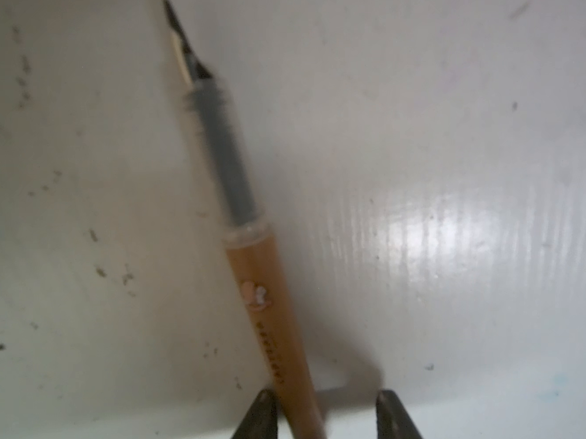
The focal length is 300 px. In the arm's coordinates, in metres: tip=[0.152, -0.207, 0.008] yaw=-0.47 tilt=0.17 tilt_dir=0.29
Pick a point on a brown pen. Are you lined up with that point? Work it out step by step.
Brown pen: pixel (259, 297)
Spot straight below the gripper: (325, 399)
Error right in the image ~ -0.018 m
Error up in the image ~ 0.041 m
Image right, in the arm's axes = (cos(yaw), sin(yaw)) = (cos(-0.47), sin(-0.47)) = (0.892, -0.453)
Image up, in the arm's axes = (-sin(yaw), cos(yaw)) = (0.453, 0.892)
Move = error right * image right + error up * image up = -0.018 * (0.892, -0.453) + 0.041 * (0.453, 0.892) = (0.003, 0.045) m
Goal = tip + move = (0.152, -0.207) + (0.003, 0.045) = (0.155, -0.162) m
Distance to move = sqrt(0.003**2 + 0.045**2) = 0.045 m
Lined up (within 0.02 m)? 0.045 >= 0.02, so no
